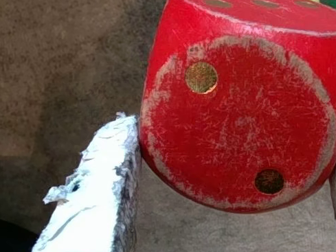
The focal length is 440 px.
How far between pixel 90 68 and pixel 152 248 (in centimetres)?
22.7

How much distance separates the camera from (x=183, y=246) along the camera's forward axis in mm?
534

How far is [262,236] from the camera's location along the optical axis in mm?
521

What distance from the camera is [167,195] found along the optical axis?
20.25 inches

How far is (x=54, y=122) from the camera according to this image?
50.5cm

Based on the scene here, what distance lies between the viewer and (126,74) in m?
0.483

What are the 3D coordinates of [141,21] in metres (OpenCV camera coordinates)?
(-0.026, -0.105, 0.466)

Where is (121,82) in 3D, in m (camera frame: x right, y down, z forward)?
(-0.049, -0.045, 0.486)

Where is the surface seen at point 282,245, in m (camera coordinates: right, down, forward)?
(0.139, 0.146, 0.523)

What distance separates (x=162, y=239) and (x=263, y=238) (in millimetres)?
123

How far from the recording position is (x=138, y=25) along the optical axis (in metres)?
0.468

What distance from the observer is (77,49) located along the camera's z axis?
0.481 m

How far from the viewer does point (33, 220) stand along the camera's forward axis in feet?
1.775

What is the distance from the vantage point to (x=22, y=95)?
499mm
